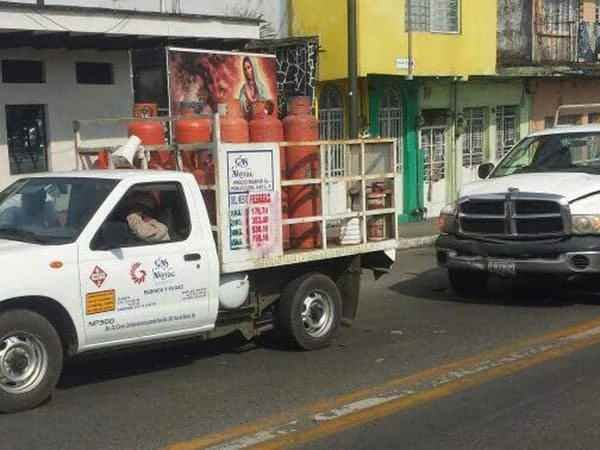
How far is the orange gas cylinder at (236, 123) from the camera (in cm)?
834.4
